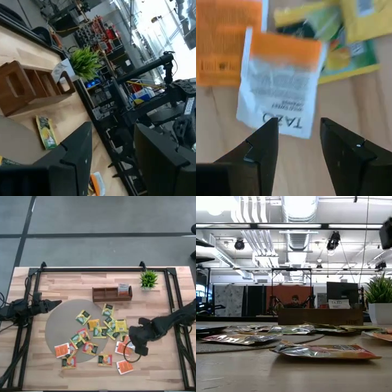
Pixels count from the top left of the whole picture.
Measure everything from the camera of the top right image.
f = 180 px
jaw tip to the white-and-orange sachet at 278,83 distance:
47 millimetres
